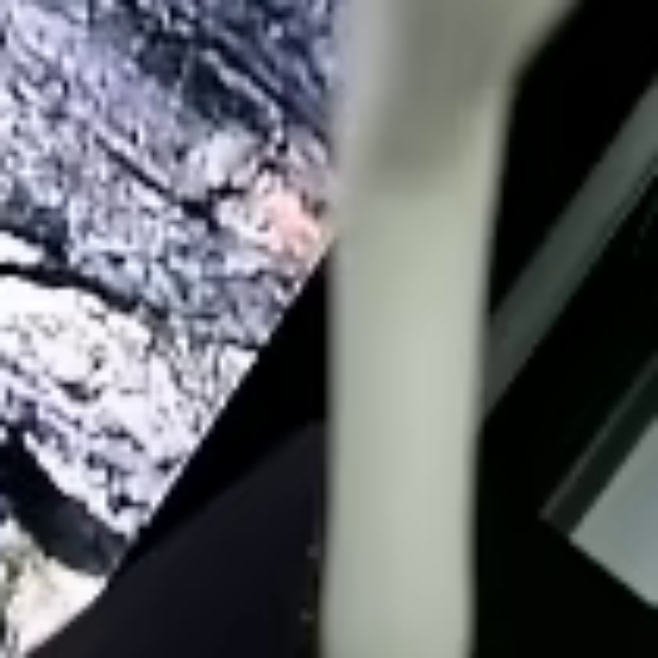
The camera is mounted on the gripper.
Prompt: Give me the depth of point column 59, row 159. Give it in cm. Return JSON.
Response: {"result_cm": 34.1}

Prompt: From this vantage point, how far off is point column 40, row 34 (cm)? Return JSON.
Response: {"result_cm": 33.4}

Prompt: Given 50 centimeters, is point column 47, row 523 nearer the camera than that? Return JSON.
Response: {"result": true}

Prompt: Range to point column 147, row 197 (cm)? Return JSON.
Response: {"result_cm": 34.3}

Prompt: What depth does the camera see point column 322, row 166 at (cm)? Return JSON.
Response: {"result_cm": 34.2}

